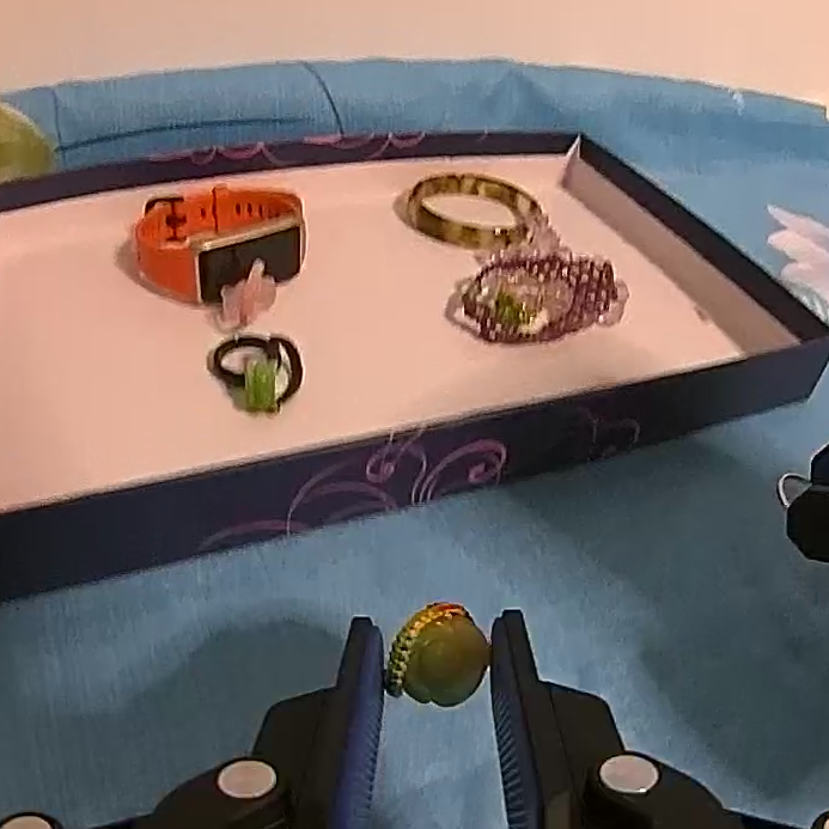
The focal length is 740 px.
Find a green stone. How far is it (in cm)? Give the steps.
Pixel: (447, 663)
Edge pixels: (434, 704), (463, 616)
Size in the image = √((463 - 434)² + (704 - 616)²) = 93 px
True size ≈ 1.6 cm
Distance from the camera = focal length · true size / size in the image = 740 · 1.6 / 93 = 12.7 cm
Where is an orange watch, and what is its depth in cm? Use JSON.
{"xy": [201, 242], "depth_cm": 23.4}
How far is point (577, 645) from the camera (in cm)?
17.3
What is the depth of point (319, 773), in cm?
8.2
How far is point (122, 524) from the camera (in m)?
0.156
